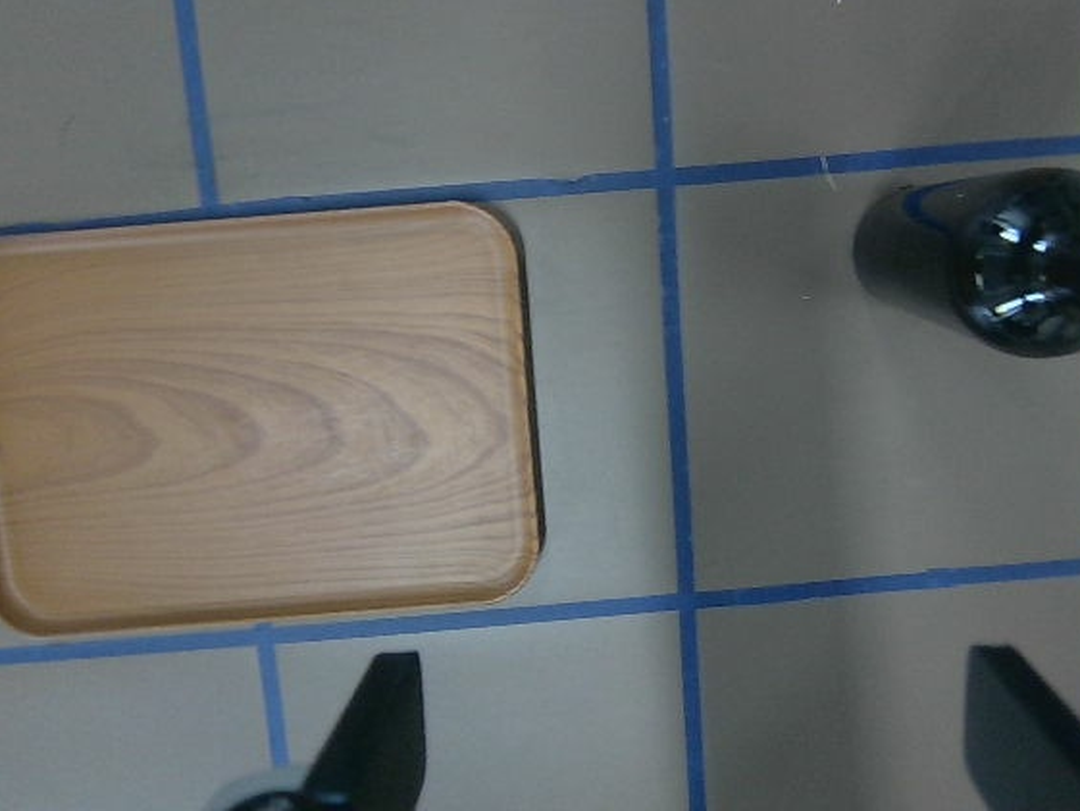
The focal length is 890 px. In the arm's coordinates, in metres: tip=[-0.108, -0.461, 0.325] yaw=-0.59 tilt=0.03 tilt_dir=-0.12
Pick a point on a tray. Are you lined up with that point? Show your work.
Tray: pixel (264, 417)
Going straight down, the gripper lands at: (630, 394)
Gap right in the image ≈ -0.203 m
Gap up in the image ≈ -0.007 m
Image right, in the arm's axes = (cos(yaw), sin(yaw)) = (cos(-0.59), sin(-0.59)) = (0.831, -0.556)
Image up, in the arm's axes = (-sin(yaw), cos(yaw)) = (0.556, 0.831)
Move = gap right × image right + gap up × image up = -0.203 × (0.831, -0.556) + (-0.007) × (0.556, 0.831) = (-0.173, 0.107) m
New position = tip + move = (-0.108, -0.461) + (-0.173, 0.107) = (-0.281, -0.354) m
Length of the move = √((-0.173)² + 0.107²) = 0.203 m
Lined up (within 0.02 m)? 0.203 ≥ 0.02, so no
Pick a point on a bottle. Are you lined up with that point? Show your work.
Bottle: pixel (1034, 261)
Going straight down, the gripper lands at: (630, 394)
Gap right in the image ≈ 0.142 m
Gap up in the image ≈ 0.071 m
Image right, in the arm's axes = (cos(yaw), sin(yaw)) = (cos(-0.59), sin(-0.59)) = (0.831, -0.556)
Image up, in the arm's axes = (-sin(yaw), cos(yaw)) = (0.556, 0.831)
Move = gap right × image right + gap up × image up = 0.142 × (0.831, -0.556) + 0.071 × (0.556, 0.831) = (0.157, -0.020) m
New position = tip + move = (-0.108, -0.461) + (0.157, -0.020) = (0.049, -0.481) m
Length of the move = √(0.157² + (-0.020)²) = 0.158 m
Lined up (within 0.02 m)? 0.158 ≥ 0.02, so no
